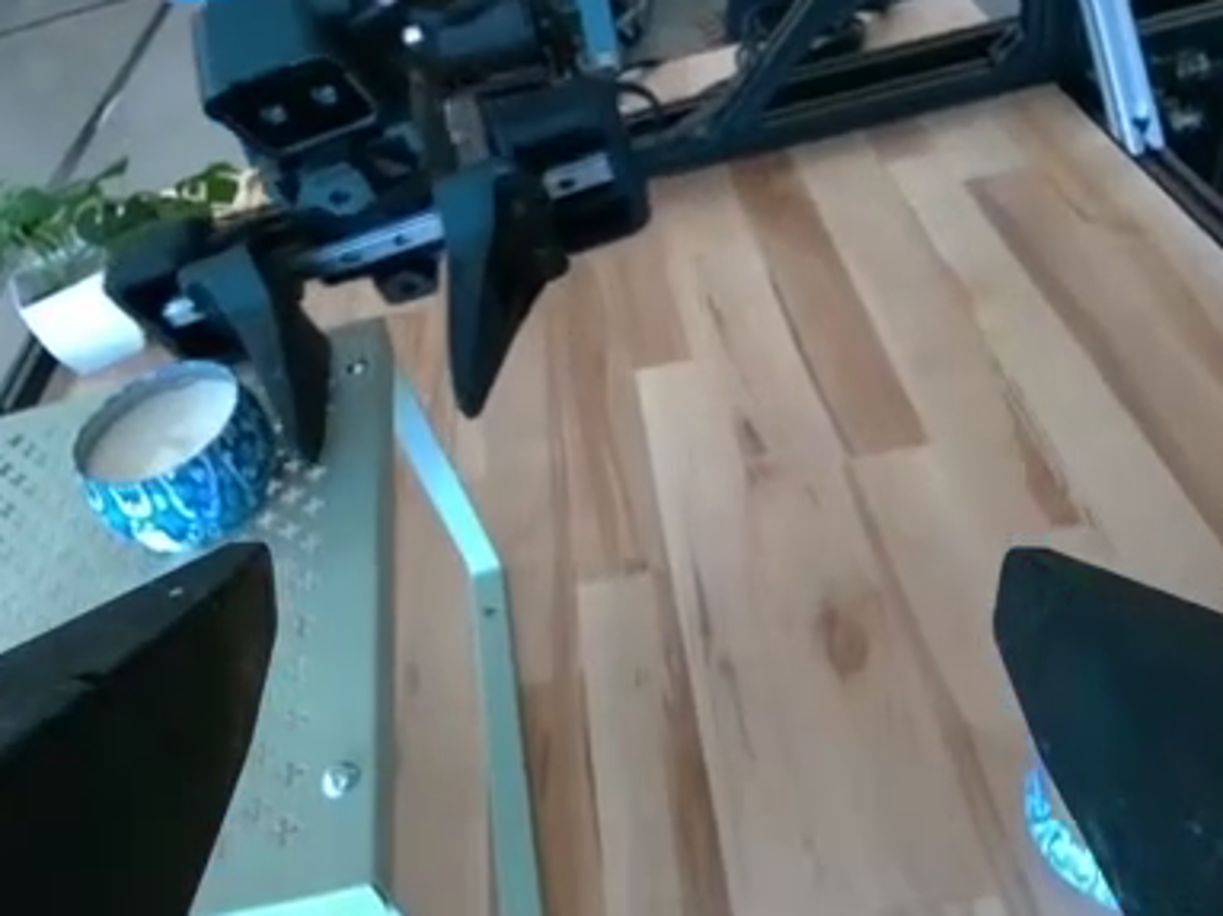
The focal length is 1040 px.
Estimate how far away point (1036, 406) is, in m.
0.495
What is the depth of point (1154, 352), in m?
0.502
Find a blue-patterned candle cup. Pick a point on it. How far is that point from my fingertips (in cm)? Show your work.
Where the fingertips would meet: pixel (642, 615), depth ≈ 11.0 cm
Blue-patterned candle cup: pixel (174, 451), depth ≈ 33.4 cm
Forward = object depth − fingertip depth = 33.4 − 11.0 = 22.4 cm
Right of the fingertips ≈ -13.1 cm
Down from the fingertips ≈ -1.3 cm
Distance = √(forward² + right² + down²) = √(22.4² + (-13.1)² + (-1.3)²) = 26.0 cm
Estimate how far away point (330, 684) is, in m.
0.281
